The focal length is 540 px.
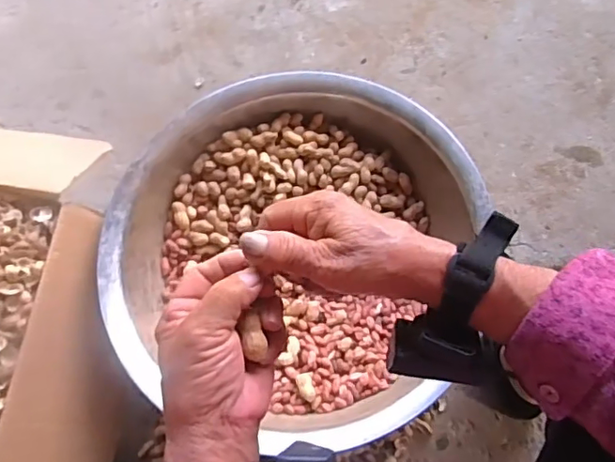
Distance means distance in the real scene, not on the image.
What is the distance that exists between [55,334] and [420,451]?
441 millimetres

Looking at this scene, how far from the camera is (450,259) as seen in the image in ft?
1.040

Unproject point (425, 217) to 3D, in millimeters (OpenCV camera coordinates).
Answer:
(159, -19, 716)

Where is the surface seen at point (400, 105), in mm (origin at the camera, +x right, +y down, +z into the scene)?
(116, -156, 658)

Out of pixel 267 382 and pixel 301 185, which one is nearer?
pixel 267 382

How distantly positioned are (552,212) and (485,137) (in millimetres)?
144

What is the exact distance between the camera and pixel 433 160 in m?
0.702

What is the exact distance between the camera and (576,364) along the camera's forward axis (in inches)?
11.72

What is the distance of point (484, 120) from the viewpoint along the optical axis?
0.779 m

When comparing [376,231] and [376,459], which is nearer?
[376,231]

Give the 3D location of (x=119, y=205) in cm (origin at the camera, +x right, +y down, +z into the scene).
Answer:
(-20.9, -3.1, 64.2)

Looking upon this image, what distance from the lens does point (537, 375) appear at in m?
0.321

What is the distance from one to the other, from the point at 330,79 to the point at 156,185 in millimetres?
247

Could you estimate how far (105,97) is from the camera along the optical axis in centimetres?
84.0

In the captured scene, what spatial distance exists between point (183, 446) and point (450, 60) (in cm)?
69.3

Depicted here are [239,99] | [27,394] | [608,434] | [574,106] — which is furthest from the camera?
[574,106]

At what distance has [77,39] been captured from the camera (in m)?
0.854

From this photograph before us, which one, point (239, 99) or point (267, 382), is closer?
point (267, 382)

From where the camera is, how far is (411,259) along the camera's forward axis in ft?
1.044

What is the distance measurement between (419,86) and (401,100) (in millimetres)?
177

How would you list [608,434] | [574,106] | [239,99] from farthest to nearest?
1. [574,106]
2. [239,99]
3. [608,434]

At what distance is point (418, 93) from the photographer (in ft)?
2.655

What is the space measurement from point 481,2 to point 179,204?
22.50 inches
